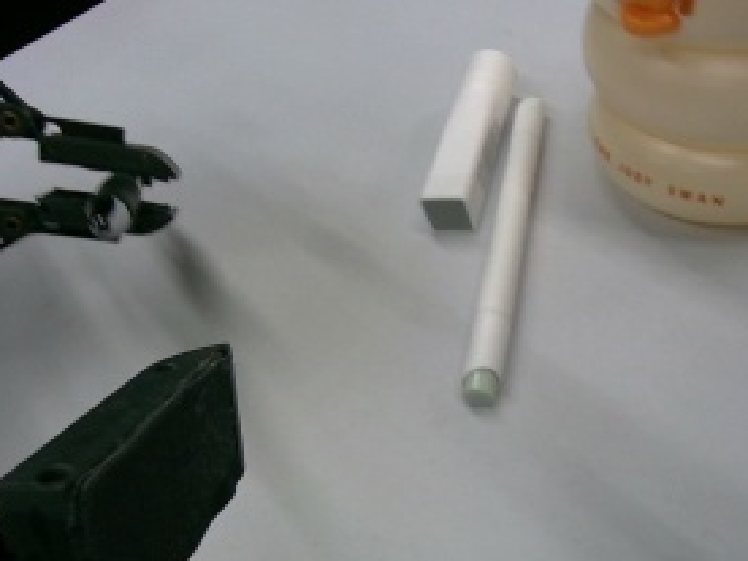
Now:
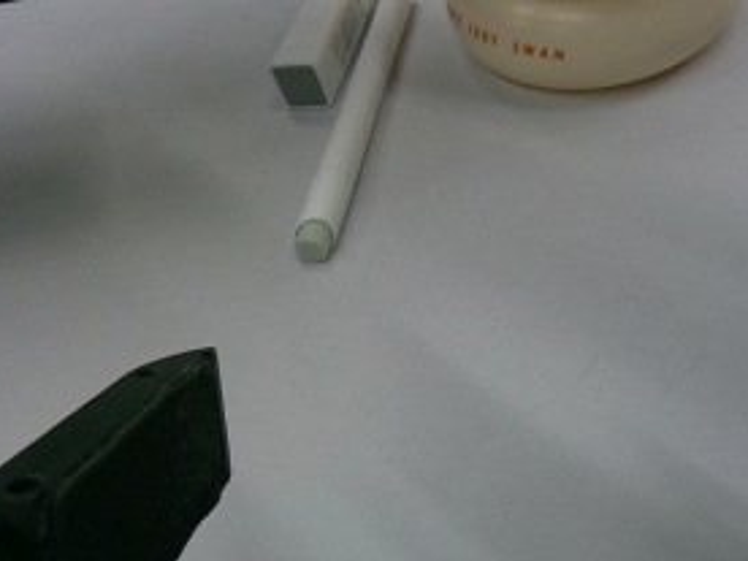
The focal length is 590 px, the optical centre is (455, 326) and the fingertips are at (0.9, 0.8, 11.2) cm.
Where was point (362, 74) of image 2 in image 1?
[507, 202]
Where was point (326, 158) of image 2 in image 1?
[485, 299]
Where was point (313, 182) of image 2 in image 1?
[474, 326]
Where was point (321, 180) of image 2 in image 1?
[482, 324]
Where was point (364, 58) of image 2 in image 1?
[507, 183]
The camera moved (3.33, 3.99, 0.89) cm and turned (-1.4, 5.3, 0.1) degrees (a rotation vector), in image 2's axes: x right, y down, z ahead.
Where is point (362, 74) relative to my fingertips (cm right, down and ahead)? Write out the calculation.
Match in image 1: (507, 202)
Lens distortion: small
Without the rotation = (507, 202) rotated by (1.4, -5.3, -0.1) degrees = (452, 187)
Disparity in y = 187 - 74 = 113 px
Pixels from centre = 187 - 326 = -139 px
Depth = (focal length × move down - pixels from centre × move ahead) / disparity = (590 × 3.99 - (-139) × 0.89) / 113 = (2354.1 - (-123.71)) / 113 = 2477.81 / 113 = 21.9 cm
Right of the camera = (x - centre x) × depth / focal length = (362 - 455) × 21.9 / 590 = -3.5 cm
Down from the camera = (y - centre y) × depth / focal length = (74 - 326) × 21.9 / 590 = -9.4 cm
From the fingertips = (right, down, depth) - fingertips = (-3.5, -9.4, 21.9) - (0.9, 0.8, 11.2) = (-4.4, -10.2, 10.7) cm
Would closing now pinch that exact spot? no
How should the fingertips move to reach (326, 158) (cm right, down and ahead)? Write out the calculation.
Match in image 1: (485, 299)
Lens distortion: small
Without the rotation = (485, 299) rotated by (1.4, -5.3, -0.1) degrees = (430, 285)
Disparity in y = 285 - 158 = 127 px
Pixels from centre = 285 - 326 = -41 px
Depth = (focal length × move down - pixels from centre × move ahead) / disparity = (590 × 3.99 - (-41) × 0.89) / 127 = (2354.1 - (-36.49)) / 127 = 2390.59 / 127 = 18.8 cm
Right of the camera = (x - centre x) × depth / focal length = (326 - 455) × 18.8 / 590 = -4.1 cm
Down from the camera = (y - centre y) × depth / focal length = (158 - 326) × 18.8 / 590 = -5.4 cm
From the fingertips = (right, down, depth) - fingertips = (-4.1, -5.4, 18.8) - (0.9, 0.8, 11.2) = (-5.0, -6.2, 7.6) cm
Would closing now pinch that exact spot? no
